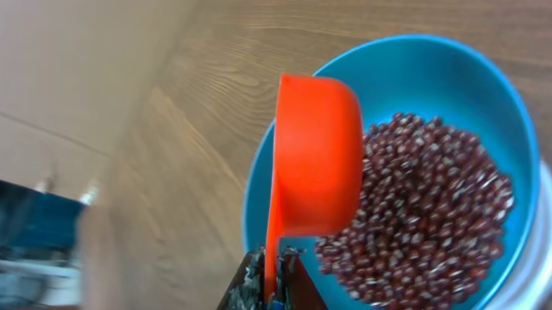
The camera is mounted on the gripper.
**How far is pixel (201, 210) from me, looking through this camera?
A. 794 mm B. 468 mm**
B

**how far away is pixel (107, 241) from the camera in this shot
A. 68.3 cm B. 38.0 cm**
A

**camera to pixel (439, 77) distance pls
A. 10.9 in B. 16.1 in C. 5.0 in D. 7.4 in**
D

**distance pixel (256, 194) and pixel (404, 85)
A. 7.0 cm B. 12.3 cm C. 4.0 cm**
B

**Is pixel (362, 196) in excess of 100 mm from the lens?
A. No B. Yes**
B

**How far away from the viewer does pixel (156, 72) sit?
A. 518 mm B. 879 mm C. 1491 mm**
B

